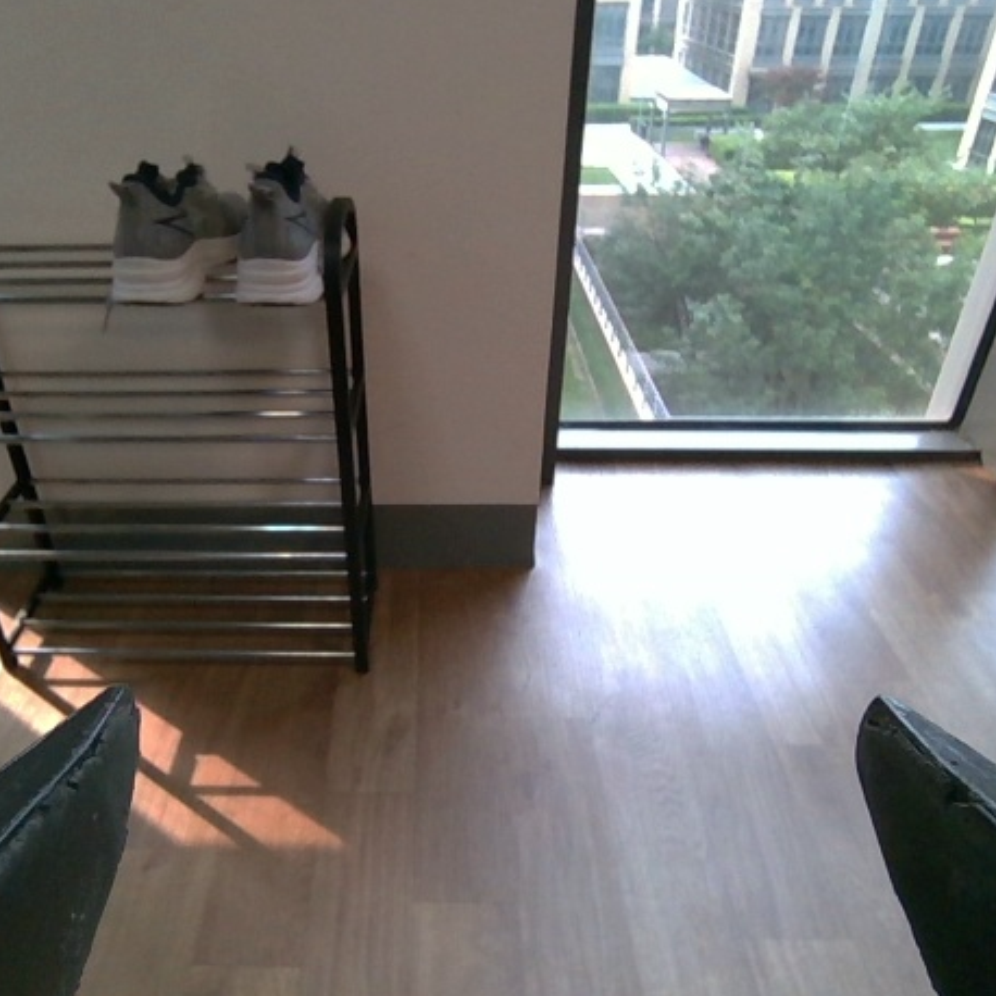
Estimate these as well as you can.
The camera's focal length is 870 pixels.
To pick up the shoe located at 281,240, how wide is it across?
about 7.5 cm
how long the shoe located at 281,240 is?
about 14.5 cm
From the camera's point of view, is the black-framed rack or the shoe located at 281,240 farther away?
the black-framed rack
